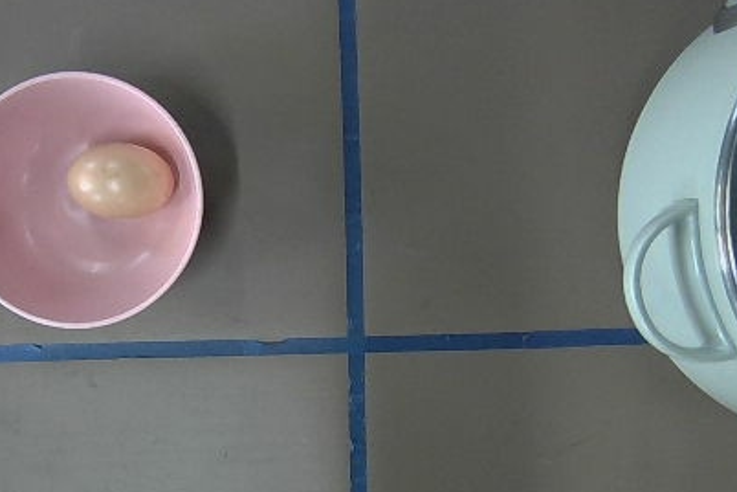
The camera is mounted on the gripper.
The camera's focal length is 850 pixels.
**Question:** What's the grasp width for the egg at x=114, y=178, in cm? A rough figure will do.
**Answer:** approximately 4 cm

